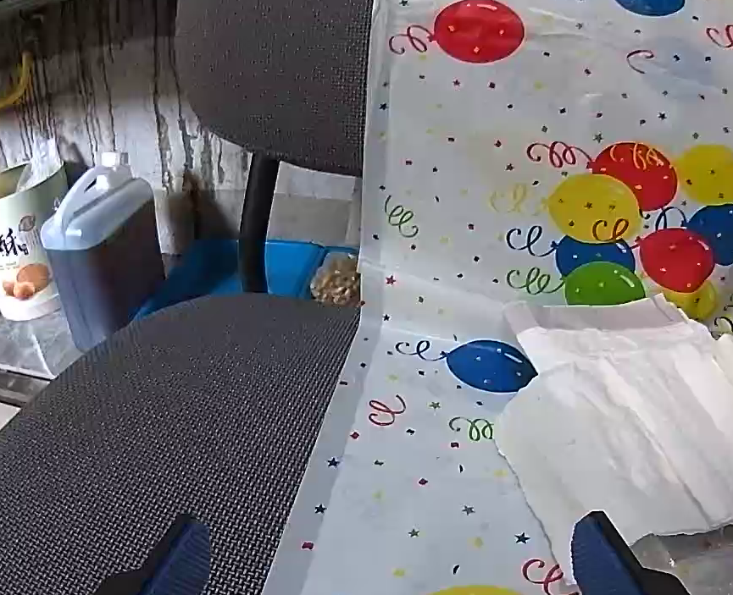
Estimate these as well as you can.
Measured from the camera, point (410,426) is 23.9 cm away.
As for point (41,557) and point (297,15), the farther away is point (297,15).
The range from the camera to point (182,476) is 20.2 cm.
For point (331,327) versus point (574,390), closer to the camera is point (574,390).
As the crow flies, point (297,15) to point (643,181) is 22.1 cm.
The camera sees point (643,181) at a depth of 26.6 cm.
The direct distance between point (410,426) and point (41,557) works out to 17.5 cm.
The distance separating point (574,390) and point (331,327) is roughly 14.4 cm.
